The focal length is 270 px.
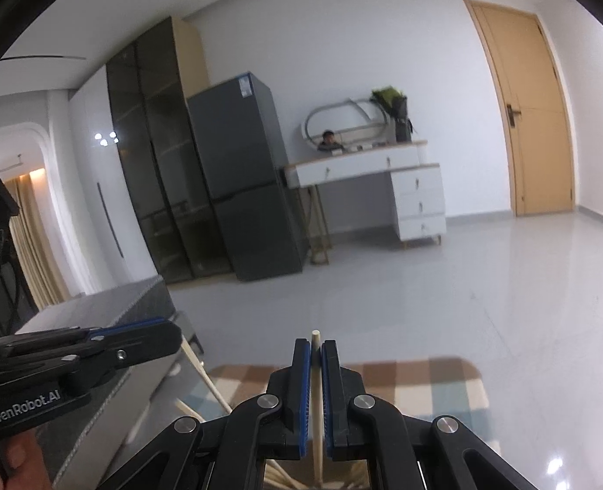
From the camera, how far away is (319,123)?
1.930 m

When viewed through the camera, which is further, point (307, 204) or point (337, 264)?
point (307, 204)

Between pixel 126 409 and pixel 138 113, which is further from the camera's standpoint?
pixel 138 113

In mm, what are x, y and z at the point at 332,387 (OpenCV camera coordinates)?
(10, 50, 84)

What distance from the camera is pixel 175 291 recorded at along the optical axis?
6.932 feet

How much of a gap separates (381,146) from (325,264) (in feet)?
2.912

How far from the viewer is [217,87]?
1485 mm

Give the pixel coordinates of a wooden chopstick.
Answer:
(204,376)

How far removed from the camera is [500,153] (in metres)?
1.751

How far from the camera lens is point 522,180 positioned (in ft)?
5.803

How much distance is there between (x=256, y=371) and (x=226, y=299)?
1297 millimetres

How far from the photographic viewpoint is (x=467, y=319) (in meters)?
0.954

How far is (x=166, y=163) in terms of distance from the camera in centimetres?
180.2

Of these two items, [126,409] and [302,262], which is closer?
[126,409]

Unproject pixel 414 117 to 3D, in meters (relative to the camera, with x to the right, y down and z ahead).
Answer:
(0.859, -1.033, 1.817)

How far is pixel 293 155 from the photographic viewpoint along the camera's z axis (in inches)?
82.36

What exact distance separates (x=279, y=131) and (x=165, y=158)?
34.98 inches

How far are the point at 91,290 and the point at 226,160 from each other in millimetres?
1904
